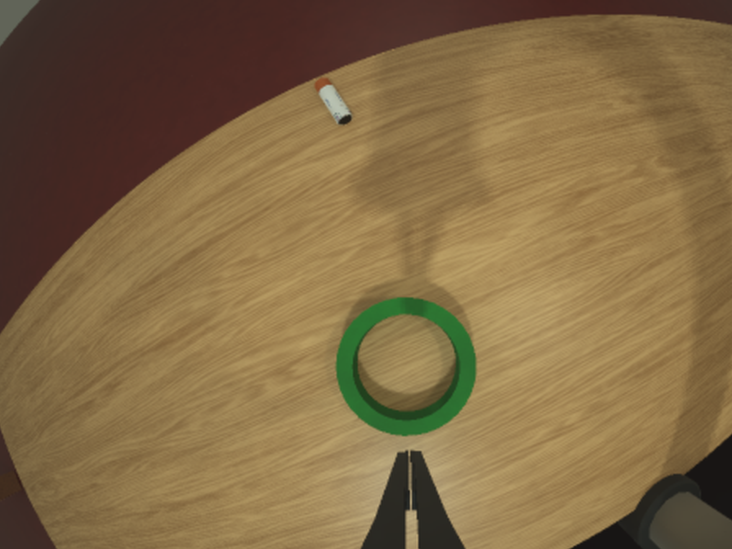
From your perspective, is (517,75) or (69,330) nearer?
(517,75)

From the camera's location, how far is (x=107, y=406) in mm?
295

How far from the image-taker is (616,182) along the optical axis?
0.830ft

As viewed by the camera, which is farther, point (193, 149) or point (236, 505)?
point (193, 149)

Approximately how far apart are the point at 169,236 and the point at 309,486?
0.846 ft

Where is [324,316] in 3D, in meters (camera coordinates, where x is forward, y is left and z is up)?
(0.272, 0.033, -0.032)

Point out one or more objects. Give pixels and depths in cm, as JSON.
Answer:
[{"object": "battery", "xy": [334, 102], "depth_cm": 27.6}]

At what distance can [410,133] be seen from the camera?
0.917 feet

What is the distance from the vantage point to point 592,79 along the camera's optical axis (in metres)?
0.266

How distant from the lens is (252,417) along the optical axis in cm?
27.2

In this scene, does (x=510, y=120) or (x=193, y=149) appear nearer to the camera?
(x=510, y=120)

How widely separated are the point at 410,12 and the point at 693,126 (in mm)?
1214

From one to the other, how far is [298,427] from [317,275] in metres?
0.124

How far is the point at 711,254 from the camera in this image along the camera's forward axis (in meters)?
0.231

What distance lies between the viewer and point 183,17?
1.261 m

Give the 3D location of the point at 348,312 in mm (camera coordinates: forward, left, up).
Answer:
(270, 13, -29)

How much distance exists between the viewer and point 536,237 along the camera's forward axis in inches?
10.14

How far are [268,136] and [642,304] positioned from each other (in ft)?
1.193
